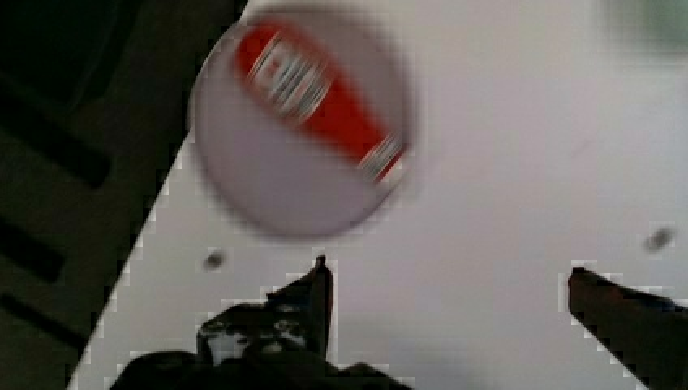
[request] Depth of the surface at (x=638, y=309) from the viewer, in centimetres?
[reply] 13.3 centimetres or so.
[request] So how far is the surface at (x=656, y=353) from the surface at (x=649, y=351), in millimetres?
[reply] Roughly 3 millimetres.
